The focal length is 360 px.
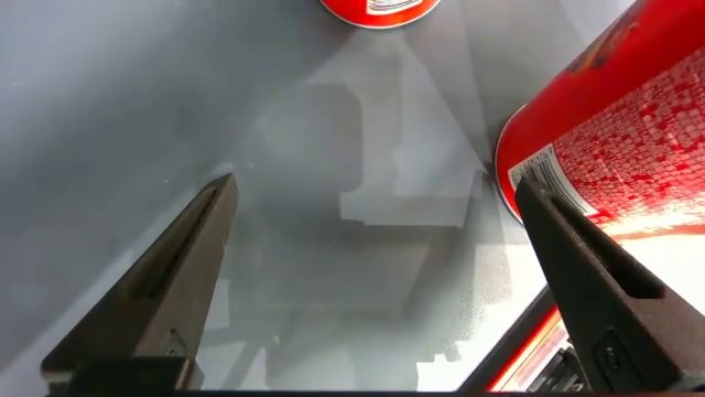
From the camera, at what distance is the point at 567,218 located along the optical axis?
104 mm

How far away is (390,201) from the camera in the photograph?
15.8cm

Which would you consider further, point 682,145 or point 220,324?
point 220,324

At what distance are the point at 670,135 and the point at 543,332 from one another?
3.79 inches

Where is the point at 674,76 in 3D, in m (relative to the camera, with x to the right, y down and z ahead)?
(0.065, -0.025, 0.071)

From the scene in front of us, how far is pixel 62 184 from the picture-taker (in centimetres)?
16.9

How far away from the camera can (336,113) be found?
166 millimetres

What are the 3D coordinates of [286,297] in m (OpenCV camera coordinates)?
(-0.027, 0.039, 0.153)

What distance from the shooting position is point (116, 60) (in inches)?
7.04

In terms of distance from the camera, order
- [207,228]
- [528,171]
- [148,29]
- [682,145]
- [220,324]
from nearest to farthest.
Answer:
[682,145] → [207,228] → [528,171] → [220,324] → [148,29]

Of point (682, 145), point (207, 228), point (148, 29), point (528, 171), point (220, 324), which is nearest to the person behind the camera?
point (682, 145)

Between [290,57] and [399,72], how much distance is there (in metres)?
0.052

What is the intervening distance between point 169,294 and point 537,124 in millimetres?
121

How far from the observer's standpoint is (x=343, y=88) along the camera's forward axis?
0.552 ft

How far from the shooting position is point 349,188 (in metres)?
0.160

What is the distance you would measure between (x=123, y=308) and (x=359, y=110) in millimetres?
123

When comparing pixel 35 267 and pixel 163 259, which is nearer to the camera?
pixel 163 259

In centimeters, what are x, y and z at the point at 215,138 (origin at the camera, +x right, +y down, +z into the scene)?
(-6.3, -3.1, 16.8)

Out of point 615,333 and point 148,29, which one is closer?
point 615,333

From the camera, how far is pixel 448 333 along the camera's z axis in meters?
0.146

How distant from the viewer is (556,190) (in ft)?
0.384

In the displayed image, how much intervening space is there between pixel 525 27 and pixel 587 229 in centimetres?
11.5
